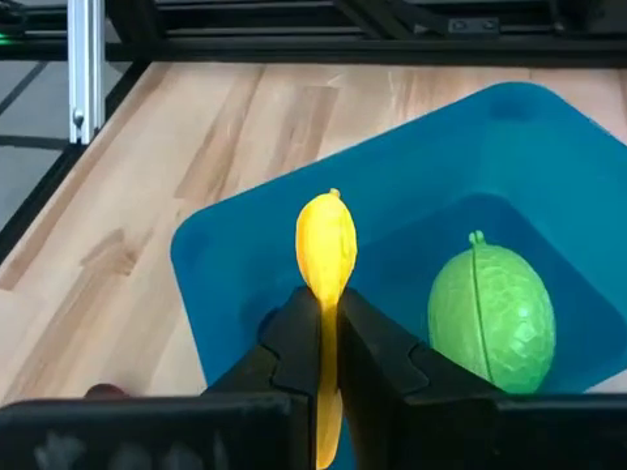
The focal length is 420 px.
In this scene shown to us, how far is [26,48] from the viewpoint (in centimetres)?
42.0

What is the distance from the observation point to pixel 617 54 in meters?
0.28

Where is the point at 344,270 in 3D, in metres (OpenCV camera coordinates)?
(0.007, 0.008, 0.100)

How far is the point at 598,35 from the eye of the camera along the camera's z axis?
0.29m

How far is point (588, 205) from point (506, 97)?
62 mm

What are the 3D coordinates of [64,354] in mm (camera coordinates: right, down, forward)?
(-136, 65, 225)

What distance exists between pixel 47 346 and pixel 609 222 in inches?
11.32

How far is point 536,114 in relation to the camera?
202mm

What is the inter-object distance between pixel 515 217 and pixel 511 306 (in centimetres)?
8.8

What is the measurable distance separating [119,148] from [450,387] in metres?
0.32

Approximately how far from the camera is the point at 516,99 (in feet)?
0.67

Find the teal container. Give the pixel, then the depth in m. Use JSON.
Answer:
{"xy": [557, 170], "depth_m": 0.206}

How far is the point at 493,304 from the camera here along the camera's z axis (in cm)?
16.4

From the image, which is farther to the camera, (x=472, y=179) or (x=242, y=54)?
(x=242, y=54)

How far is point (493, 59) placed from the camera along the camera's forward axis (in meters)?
0.31

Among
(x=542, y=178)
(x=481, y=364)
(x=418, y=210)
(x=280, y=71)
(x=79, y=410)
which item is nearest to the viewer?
(x=79, y=410)

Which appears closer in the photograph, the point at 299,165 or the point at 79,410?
the point at 79,410

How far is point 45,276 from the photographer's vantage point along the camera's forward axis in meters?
0.26
